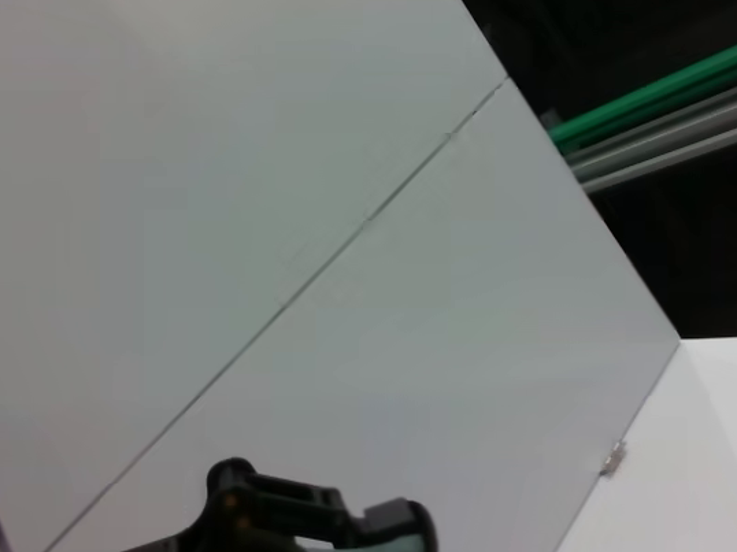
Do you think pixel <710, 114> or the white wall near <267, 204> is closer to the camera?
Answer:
It's the white wall near <267, 204>.
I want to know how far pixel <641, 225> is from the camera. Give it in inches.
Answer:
It's roughly 112.8 in from the lens.
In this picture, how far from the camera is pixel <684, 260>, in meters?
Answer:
The camera is 2.853 m from pixel <684, 260>.
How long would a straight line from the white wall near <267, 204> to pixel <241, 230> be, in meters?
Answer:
I'd say 0.035 m.
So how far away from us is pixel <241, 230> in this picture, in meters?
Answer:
It's roughly 0.700 m from the lens.
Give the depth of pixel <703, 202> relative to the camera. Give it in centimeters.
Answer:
That's 269.0 cm.
